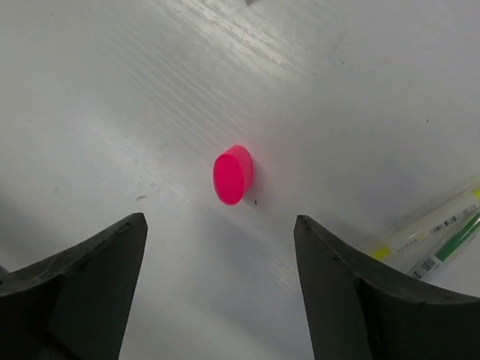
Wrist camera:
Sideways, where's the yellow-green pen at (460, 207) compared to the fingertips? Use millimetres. right 123
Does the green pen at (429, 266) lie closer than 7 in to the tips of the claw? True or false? True
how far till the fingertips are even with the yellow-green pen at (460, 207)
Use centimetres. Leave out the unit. 2.4
